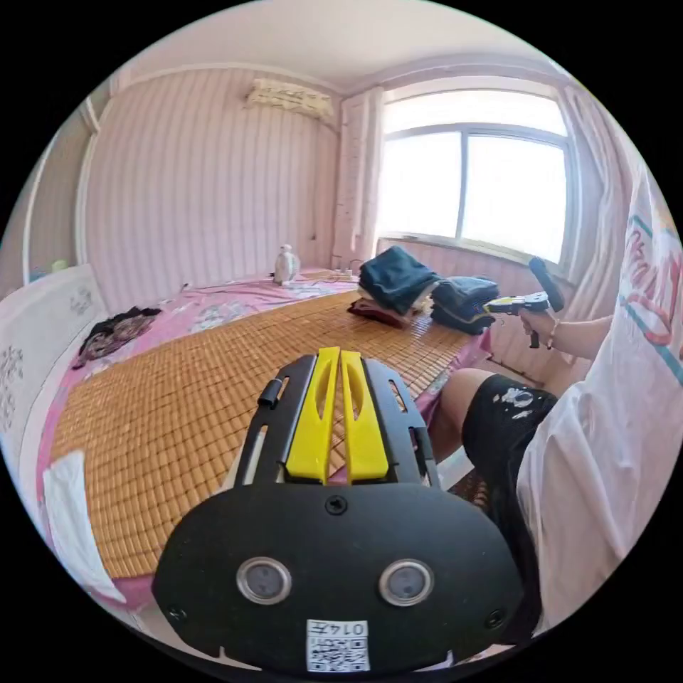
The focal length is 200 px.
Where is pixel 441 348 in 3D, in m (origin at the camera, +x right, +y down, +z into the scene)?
(0.391, 0.009, 0.764)

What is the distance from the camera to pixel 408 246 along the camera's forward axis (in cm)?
191.6

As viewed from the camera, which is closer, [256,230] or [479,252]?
[479,252]

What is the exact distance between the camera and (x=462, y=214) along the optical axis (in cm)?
157.8

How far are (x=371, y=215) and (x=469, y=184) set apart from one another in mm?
1146

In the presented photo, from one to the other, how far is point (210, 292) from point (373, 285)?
1.438 metres

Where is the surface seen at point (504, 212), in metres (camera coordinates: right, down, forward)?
(1.499, -1.271, 1.266)

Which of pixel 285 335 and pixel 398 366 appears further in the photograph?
pixel 285 335

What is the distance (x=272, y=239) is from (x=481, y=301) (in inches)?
85.62

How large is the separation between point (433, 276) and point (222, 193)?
2.115m

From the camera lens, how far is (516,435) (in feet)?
0.865

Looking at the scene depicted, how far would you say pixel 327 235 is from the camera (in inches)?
96.74

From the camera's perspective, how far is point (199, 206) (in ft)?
4.372

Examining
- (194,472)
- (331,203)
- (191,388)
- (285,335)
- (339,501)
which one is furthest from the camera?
(331,203)

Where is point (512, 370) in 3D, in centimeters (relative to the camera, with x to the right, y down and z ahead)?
(161.4, 22.6, 152.8)

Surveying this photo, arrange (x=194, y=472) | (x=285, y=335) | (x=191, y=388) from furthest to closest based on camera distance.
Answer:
(x=285, y=335) → (x=191, y=388) → (x=194, y=472)

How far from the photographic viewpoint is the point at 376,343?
2.580 ft

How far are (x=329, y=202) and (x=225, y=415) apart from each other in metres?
2.750

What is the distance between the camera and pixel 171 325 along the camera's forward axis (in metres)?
0.904

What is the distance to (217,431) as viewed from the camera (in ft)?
1.281

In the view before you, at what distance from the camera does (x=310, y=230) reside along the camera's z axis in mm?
2279

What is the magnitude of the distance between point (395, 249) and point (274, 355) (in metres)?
0.756

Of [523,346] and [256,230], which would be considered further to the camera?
[256,230]
